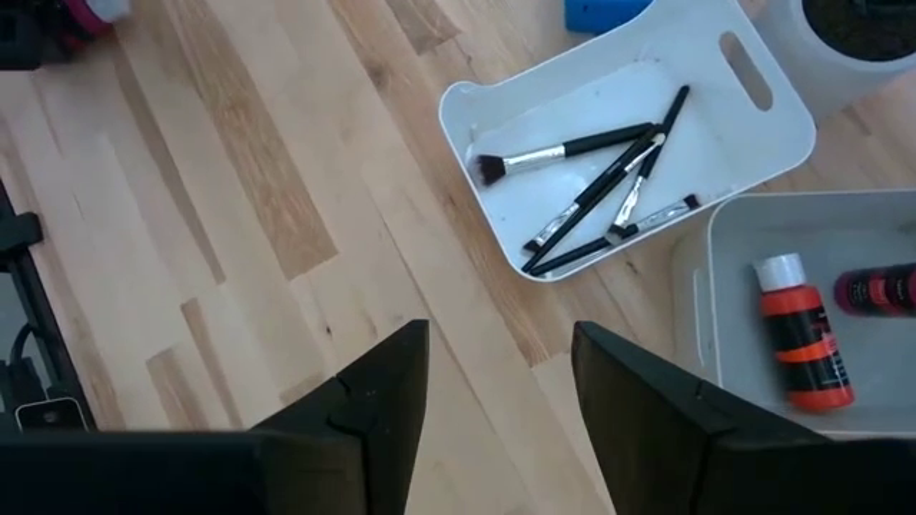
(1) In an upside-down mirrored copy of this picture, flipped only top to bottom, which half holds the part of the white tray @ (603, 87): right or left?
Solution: Right
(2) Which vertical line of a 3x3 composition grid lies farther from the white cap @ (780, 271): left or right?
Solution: Left
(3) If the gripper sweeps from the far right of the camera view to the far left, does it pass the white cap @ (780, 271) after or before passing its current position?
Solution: Before
